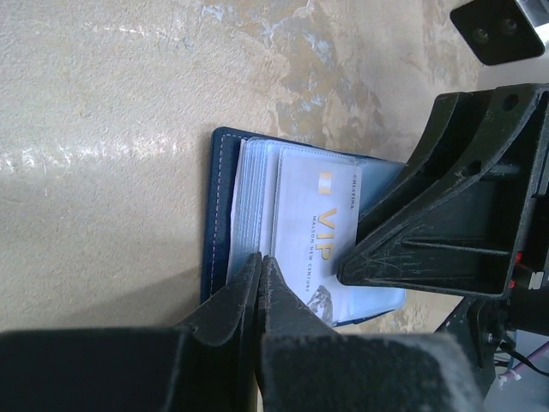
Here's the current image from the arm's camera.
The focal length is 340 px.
**Could you estimate how far the open blue card holder at <221, 206> is from the camera?
a: 21.5 cm b: 14.2 cm c: 9.4 cm d: 6.2 cm**
b

**I need to know which of pixel <367, 73> and pixel <228, 294> is farther from the camera.
a: pixel <367, 73> b: pixel <228, 294>**
a

**what depth is pixel <202, 265> at
a: 7.2 cm b: 14.4 cm**
b

**Is distance camera to pixel <57, 33> smaller than 20 cm?
a: Yes b: No**
a

